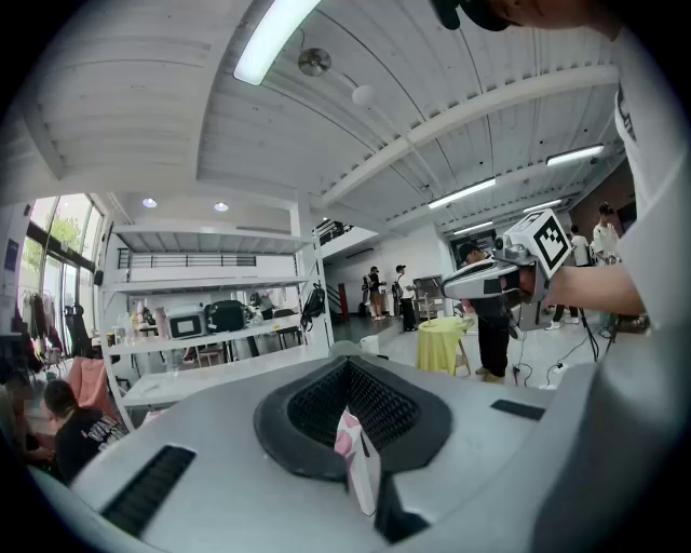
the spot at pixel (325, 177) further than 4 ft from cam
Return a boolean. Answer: true
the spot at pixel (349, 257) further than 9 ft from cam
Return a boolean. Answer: true
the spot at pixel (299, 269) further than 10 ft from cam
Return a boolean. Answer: false
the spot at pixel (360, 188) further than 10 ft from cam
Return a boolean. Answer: false
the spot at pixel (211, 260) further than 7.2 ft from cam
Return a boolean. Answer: true
